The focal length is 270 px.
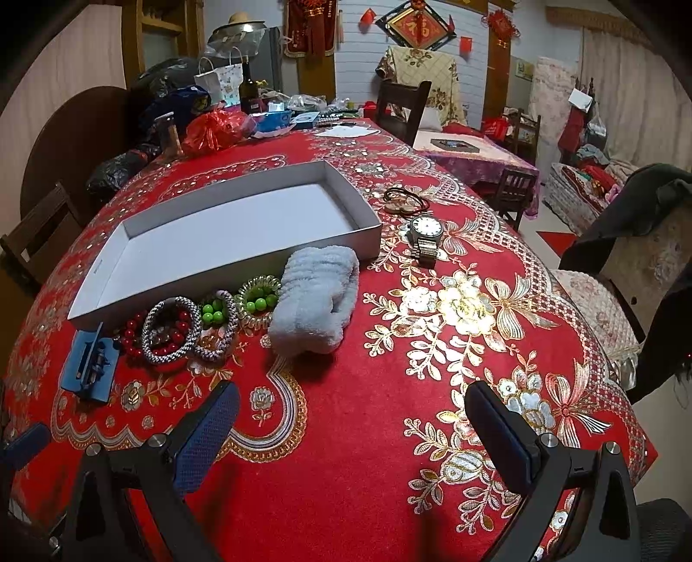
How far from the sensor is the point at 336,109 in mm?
901

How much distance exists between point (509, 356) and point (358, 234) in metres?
0.154

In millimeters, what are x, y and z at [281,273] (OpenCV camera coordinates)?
(-54, -29, 213)

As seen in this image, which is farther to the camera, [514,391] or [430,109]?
[430,109]

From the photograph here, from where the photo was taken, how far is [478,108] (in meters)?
2.192

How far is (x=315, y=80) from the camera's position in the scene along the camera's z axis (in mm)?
1903

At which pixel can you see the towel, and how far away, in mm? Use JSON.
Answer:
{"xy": [315, 302], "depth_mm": 159}

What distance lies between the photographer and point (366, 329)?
0.191 metres

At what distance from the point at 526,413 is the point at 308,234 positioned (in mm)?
256

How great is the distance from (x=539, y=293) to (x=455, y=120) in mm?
3101

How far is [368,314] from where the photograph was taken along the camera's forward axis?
0.200m

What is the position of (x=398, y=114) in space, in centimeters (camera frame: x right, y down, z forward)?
(50.5, -193.6, 212.0)

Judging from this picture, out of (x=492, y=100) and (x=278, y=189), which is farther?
(x=492, y=100)

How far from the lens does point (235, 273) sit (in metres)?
0.199

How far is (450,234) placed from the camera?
0.272 m

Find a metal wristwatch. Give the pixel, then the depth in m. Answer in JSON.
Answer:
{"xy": [426, 233], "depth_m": 0.251}

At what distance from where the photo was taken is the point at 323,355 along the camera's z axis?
0.582ft

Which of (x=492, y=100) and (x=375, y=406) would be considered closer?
(x=375, y=406)

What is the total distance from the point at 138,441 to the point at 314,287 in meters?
0.171
